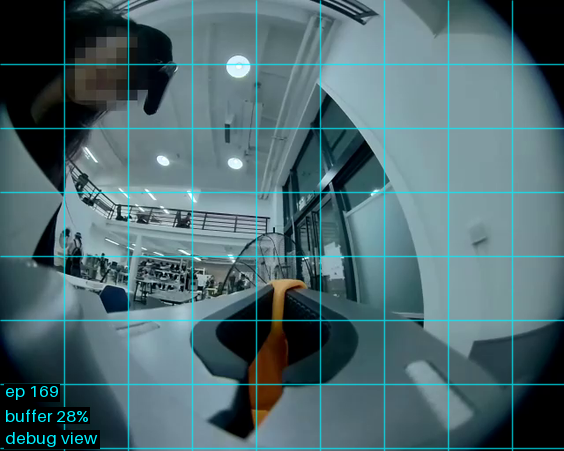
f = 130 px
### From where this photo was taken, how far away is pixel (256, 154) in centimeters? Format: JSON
{"estimate_cm": 426}

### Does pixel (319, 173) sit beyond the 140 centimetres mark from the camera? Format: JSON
{"estimate": true}

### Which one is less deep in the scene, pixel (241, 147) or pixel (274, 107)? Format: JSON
{"estimate": "pixel (274, 107)"}

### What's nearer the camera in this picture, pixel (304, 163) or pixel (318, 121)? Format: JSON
{"estimate": "pixel (318, 121)"}

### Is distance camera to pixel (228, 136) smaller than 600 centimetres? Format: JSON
{"estimate": true}

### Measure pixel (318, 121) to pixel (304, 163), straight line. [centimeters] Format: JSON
{"estimate_cm": 108}

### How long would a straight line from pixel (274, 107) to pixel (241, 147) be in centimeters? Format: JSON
{"estimate_cm": 157}

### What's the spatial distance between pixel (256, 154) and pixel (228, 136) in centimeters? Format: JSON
{"estimate_cm": 135}

